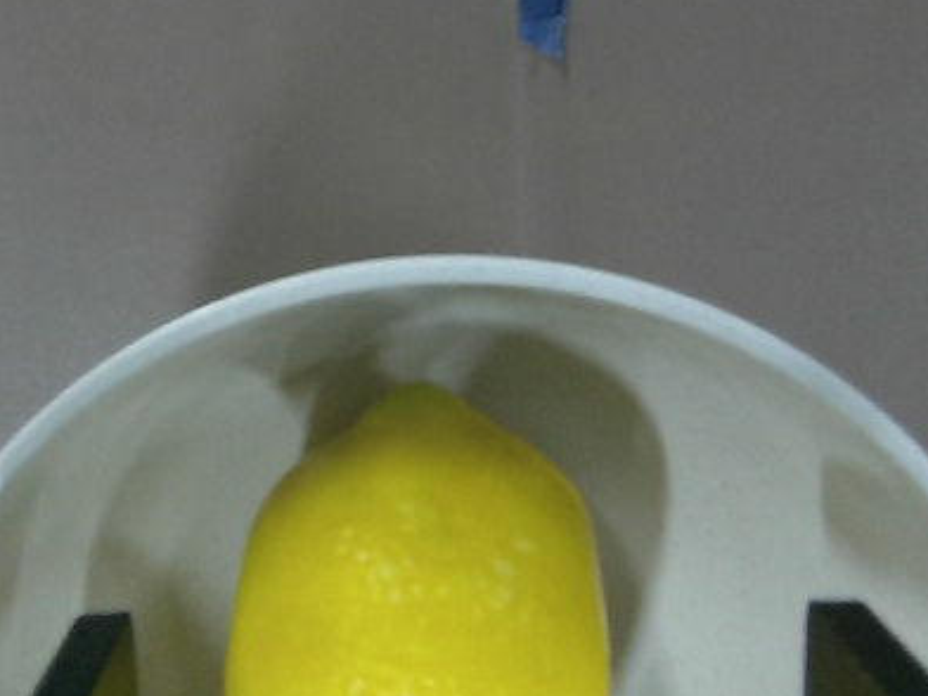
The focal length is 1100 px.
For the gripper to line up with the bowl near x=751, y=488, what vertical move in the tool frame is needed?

That's 0.7 centimeters up, gripper frame.

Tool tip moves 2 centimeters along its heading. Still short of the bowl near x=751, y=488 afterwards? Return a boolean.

True

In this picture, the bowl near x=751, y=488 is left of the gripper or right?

I'm going with right.

